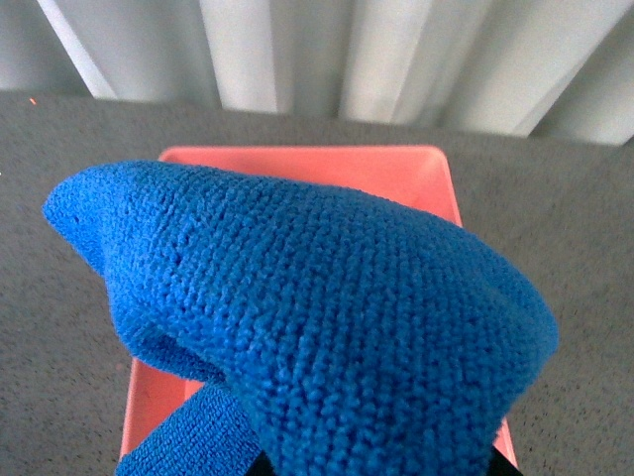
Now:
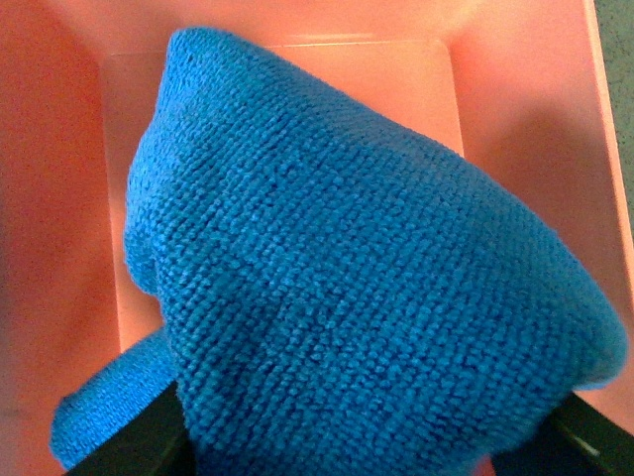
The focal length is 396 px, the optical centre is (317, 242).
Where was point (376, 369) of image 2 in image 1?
moved
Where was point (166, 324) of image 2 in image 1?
moved
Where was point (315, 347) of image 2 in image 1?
moved
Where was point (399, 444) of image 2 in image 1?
on the gripper
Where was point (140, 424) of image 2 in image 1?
on the gripper
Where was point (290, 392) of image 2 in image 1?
moved
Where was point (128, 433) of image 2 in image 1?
on the gripper
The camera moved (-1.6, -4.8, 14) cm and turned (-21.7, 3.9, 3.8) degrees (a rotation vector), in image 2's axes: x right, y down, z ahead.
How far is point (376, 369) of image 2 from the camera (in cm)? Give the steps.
In image 1: it moved, so can't triangulate
Depth by eye ≈ 6.3 cm
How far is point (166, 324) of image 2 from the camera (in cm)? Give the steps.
In image 1: it moved, so can't triangulate
Depth by eye ≈ 6.7 cm
